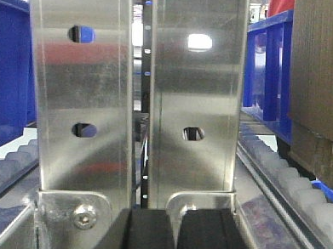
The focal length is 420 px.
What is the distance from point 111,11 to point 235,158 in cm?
10.6

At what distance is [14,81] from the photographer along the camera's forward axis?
1.651 ft

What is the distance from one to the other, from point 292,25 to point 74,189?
0.39 meters

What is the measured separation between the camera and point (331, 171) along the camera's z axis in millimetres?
395

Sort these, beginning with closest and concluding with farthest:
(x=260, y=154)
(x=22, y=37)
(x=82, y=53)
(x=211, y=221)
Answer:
(x=211, y=221), (x=82, y=53), (x=260, y=154), (x=22, y=37)

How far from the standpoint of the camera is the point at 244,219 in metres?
0.23

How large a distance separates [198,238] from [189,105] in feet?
0.44

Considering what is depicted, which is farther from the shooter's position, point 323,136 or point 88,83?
point 323,136

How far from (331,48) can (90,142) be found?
25.4 centimetres

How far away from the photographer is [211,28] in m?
0.21

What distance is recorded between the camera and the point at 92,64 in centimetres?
20.5

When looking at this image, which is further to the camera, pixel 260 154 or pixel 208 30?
pixel 260 154

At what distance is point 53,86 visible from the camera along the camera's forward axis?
0.21 metres

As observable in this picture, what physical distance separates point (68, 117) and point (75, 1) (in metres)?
0.06

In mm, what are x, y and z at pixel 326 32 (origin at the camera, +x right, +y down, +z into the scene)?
(147, -86, 389)

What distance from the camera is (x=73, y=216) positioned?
0.23 metres

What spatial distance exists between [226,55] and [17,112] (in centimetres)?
36.9

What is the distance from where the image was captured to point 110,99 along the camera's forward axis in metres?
0.21

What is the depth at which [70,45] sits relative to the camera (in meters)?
0.20

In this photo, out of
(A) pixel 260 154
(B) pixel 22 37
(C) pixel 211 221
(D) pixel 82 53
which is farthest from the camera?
(B) pixel 22 37

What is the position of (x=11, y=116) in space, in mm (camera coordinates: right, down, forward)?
(-183, -10, 498)

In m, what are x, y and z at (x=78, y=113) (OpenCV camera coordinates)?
(-0.044, -0.006, 0.212)

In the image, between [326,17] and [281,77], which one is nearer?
[326,17]
